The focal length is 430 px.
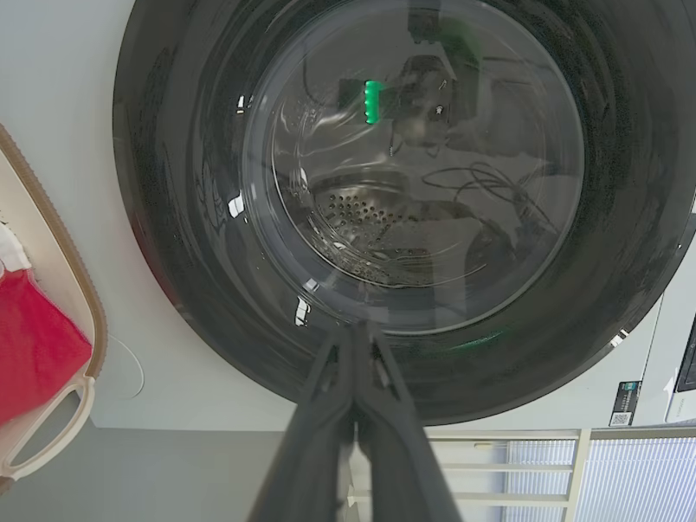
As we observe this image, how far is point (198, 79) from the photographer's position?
30.6 centimetres

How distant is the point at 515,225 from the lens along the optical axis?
14.01 inches

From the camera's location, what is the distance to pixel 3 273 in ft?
0.994

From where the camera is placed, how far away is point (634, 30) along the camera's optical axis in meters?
0.260

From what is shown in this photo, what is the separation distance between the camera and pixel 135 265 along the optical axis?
1.389 feet

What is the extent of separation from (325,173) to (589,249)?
0.232 meters

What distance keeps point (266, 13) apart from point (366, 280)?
0.236 metres

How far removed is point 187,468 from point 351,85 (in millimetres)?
742

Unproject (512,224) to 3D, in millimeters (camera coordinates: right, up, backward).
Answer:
(142, 31, -356)

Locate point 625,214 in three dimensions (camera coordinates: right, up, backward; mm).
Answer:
(214, 36, -313)

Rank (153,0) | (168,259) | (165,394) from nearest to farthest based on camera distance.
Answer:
(153,0)
(168,259)
(165,394)

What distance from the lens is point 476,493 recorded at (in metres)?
1.464

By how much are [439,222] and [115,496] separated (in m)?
0.594

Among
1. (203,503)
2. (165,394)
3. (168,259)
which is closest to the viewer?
(168,259)

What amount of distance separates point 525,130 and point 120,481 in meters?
0.692

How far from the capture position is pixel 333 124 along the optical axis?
35.3cm

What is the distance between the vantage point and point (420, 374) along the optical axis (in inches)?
15.63

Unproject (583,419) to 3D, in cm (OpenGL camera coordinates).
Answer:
(24.7, -16.6, -42.9)

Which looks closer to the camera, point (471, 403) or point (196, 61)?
point (196, 61)

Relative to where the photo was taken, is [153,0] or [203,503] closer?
[153,0]

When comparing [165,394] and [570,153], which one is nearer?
[570,153]

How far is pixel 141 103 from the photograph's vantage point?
1.040 feet

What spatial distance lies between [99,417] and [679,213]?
649 millimetres
